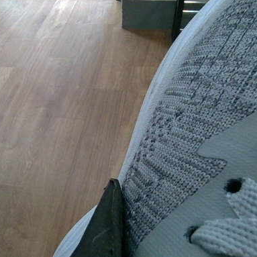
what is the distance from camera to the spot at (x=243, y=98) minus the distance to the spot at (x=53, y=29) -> -933mm
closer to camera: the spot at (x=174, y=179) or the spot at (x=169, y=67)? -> the spot at (x=174, y=179)
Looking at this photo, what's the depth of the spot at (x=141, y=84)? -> 795mm
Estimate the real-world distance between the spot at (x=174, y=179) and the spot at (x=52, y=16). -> 1151mm
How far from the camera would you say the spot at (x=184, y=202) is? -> 72mm
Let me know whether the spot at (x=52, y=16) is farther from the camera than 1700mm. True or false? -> false
